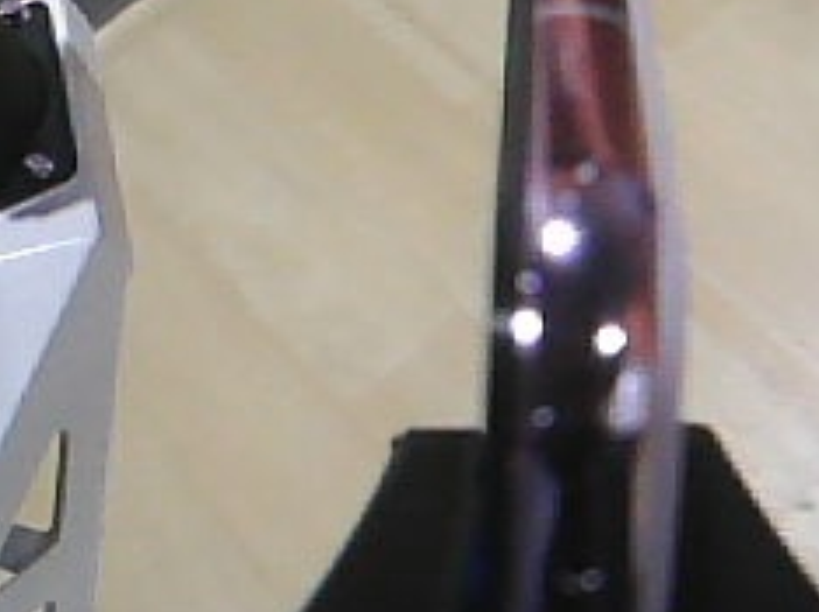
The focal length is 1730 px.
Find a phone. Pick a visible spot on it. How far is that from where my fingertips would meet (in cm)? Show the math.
Where the fingertips would meet: pixel (554, 553), depth ≈ 12.0 cm
Phone: pixel (617, 463), depth ≈ 8.1 cm
Forward = object depth - fingertip depth = 8.1 - 12.0 = -3.9 cm
Right of the fingertips ≈ 0.3 cm
Down from the fingertips ≈ -1.4 cm
Distance = sqrt(forward^2 + right^2 + down^2) = sqrt((-3.9)^2 + 0.3^2 + (-1.4)^2) = 4.2 cm
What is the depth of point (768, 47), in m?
1.486
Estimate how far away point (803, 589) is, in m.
0.093
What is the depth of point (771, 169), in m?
1.415
